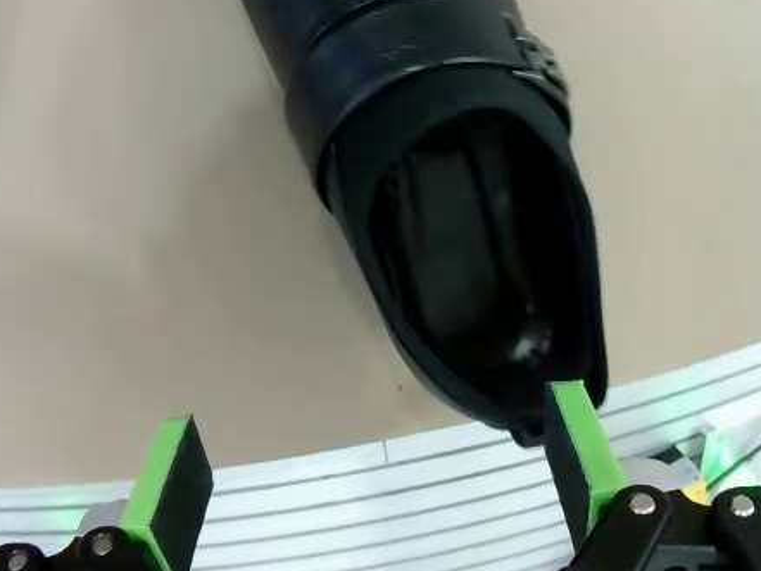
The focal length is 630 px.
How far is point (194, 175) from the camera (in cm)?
23.4
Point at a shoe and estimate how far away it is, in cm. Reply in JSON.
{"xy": [387, 71], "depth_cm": 14.1}
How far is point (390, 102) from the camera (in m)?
0.142
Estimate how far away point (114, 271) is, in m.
0.242
